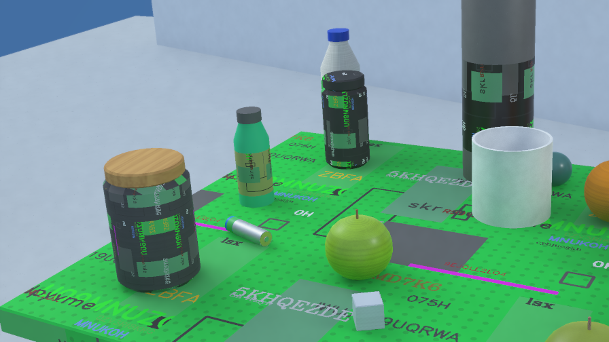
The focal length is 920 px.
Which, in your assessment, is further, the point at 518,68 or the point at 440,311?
the point at 518,68

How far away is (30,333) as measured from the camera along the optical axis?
0.920m

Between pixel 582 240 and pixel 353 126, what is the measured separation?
351 mm

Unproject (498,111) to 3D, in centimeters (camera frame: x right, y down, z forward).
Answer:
(23.4, -7.2, 111.1)

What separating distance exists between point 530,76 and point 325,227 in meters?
0.310

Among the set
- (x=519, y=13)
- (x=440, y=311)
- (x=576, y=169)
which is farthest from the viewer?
(x=576, y=169)

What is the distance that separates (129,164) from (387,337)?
1.014 feet

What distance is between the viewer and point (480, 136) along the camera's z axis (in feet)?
3.495

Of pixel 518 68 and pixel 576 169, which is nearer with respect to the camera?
pixel 518 68

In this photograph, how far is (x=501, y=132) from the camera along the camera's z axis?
107.7 cm

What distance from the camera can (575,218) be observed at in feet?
3.414

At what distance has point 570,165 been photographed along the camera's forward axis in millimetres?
1114

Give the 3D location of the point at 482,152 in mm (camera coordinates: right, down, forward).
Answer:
(196, -21, 1017)

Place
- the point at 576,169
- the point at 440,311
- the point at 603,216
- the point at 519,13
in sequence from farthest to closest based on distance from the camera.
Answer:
the point at 576,169 → the point at 519,13 → the point at 603,216 → the point at 440,311

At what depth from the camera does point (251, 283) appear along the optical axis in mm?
944

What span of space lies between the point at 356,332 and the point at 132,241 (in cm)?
24.4

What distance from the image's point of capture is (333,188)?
46.24 inches

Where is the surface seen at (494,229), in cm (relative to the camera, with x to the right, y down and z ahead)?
(21.2, 6.5, 102.8)

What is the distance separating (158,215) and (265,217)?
0.220 meters

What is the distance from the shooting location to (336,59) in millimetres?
1267

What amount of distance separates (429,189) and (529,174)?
0.172m

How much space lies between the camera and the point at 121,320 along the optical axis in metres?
0.890

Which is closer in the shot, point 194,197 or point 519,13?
point 519,13
